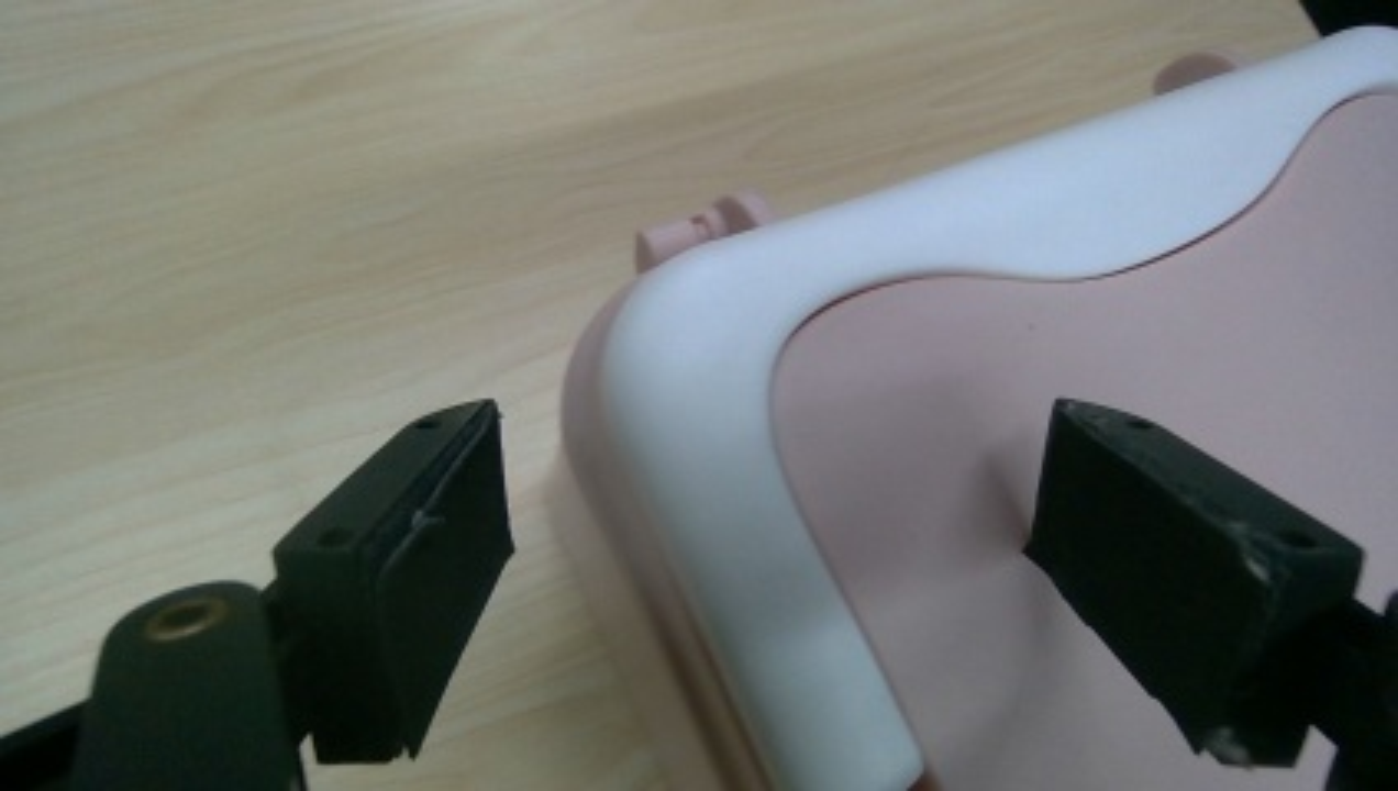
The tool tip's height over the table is 0.138 m.
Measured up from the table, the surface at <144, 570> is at 0.000 m.
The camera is 0.243 m above the table.
